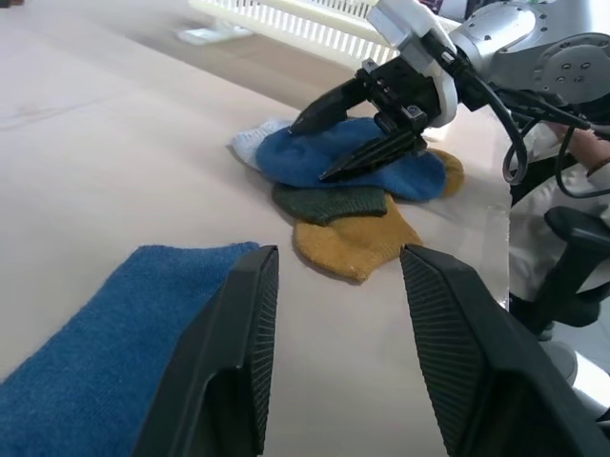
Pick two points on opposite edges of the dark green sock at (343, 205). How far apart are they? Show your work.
True span ≈ 8.2 cm
Edge pixels: (275, 204), (386, 207)
Span in the image = √((386 − 275)² + (207 − 204)²) = 111 px
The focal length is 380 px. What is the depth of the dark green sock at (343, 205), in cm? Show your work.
Distance from the camera = focal length × true span / span in the image = 380 × 8.2 / 111 = 28.1 cm
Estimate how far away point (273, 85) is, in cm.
43.6
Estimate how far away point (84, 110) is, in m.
0.31
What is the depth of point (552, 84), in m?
0.27
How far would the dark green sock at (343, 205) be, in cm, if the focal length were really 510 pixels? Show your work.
Distance from the camera = focal length × true span / span in the image = 510 × 8.2 / 111 = 37.7 cm
